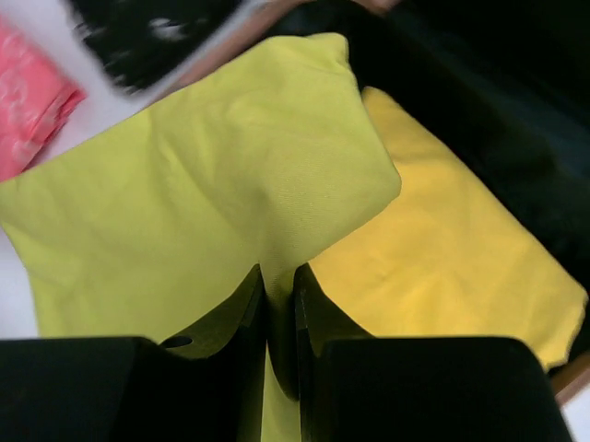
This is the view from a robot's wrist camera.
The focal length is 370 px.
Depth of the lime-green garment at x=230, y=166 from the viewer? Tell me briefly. Its depth is about 5.9 in.
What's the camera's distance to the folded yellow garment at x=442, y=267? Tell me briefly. I'd say 11.6 in.
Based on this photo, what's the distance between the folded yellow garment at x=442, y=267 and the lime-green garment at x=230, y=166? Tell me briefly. About 8.4 in.
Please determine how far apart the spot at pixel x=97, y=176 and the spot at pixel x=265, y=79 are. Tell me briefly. About 4.3 in apart.
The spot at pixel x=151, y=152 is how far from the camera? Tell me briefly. 7.1 in or so.
